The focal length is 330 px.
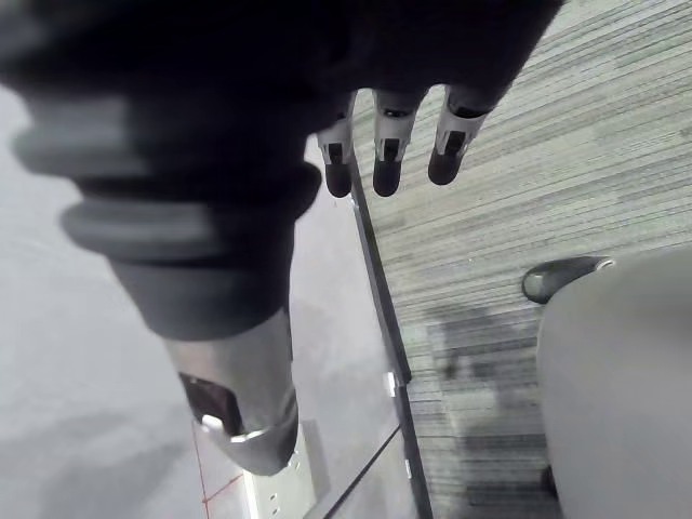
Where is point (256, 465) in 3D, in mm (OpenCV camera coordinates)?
(-23, 55, 91)

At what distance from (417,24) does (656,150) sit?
69.4 centimetres

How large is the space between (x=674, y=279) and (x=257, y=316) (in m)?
0.21

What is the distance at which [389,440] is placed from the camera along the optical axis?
1.832 feet

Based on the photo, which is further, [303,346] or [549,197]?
[549,197]

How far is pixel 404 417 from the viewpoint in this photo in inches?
24.96

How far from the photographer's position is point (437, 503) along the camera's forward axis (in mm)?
631

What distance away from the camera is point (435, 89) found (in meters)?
0.69

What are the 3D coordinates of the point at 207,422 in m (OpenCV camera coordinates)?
(-0.031, 0.036, 0.076)

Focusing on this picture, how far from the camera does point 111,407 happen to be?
0.679ft

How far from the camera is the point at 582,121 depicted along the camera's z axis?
0.56 m

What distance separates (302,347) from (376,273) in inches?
13.36

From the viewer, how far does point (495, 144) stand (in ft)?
2.04

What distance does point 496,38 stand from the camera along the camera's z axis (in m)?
0.06

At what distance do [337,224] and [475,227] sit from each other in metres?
0.27

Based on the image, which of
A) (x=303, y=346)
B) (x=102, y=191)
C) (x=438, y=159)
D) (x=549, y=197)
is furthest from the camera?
(x=549, y=197)

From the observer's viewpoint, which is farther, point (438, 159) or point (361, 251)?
point (361, 251)

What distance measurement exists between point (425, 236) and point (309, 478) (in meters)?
0.48

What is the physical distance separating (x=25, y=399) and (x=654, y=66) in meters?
0.87

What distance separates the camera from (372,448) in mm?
498

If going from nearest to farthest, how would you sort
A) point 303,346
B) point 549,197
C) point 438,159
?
point 438,159, point 303,346, point 549,197

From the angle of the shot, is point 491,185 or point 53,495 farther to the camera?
point 491,185

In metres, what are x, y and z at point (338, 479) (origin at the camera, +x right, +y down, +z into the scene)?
(0.002, 0.259, 0.402)
